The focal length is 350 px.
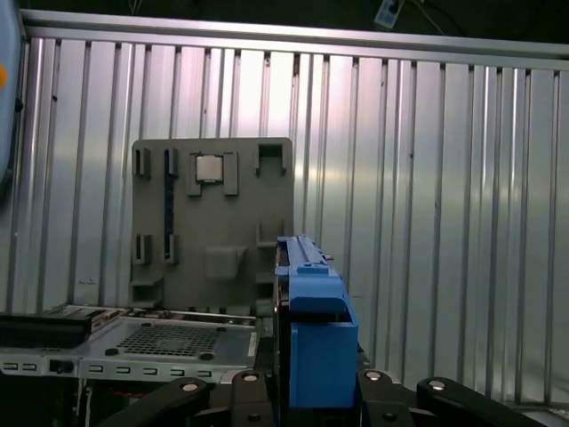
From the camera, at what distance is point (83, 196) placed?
18.19 inches

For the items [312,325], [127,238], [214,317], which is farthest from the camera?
[127,238]

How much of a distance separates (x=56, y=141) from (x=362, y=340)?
1.585ft

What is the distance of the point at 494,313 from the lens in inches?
18.58

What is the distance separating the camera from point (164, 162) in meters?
0.441

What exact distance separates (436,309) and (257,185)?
0.950 ft

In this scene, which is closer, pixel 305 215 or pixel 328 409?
pixel 328 409

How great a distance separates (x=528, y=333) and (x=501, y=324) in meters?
0.039

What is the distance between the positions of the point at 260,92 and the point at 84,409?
0.425m

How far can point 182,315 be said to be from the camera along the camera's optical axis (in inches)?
17.11

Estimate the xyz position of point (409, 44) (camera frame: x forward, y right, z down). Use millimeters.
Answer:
(478, 174, -237)

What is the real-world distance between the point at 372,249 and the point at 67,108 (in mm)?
448

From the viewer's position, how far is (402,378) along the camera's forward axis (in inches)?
18.33

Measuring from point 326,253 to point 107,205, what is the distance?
29.7 cm

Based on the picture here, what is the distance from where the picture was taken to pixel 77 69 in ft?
1.535

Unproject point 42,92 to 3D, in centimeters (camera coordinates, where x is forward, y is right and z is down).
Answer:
(46.6, -32.1, -16.6)

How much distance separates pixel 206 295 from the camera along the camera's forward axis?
45.6cm

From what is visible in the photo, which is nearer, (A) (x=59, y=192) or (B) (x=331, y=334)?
(B) (x=331, y=334)

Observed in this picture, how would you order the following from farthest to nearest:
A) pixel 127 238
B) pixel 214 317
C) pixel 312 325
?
1. pixel 127 238
2. pixel 214 317
3. pixel 312 325

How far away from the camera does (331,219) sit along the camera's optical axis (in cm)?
47.0

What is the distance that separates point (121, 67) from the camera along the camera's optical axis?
18.45 inches

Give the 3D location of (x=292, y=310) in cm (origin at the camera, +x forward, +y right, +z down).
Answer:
(11.0, 0.3, 2.9)

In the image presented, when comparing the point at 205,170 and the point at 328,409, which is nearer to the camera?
the point at 328,409
